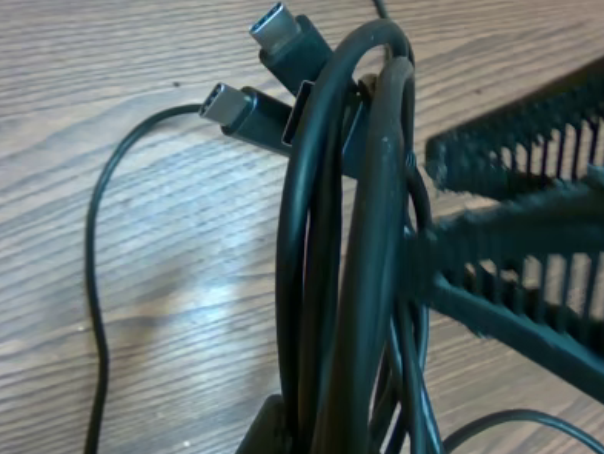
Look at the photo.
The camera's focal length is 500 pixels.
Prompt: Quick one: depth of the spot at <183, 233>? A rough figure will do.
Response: 30 cm

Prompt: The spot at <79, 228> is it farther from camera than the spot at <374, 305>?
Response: Yes

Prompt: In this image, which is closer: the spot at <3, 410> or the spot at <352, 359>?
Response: The spot at <352, 359>

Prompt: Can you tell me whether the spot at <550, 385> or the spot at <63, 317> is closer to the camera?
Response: The spot at <63, 317>

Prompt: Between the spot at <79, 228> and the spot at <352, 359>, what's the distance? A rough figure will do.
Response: 26 cm

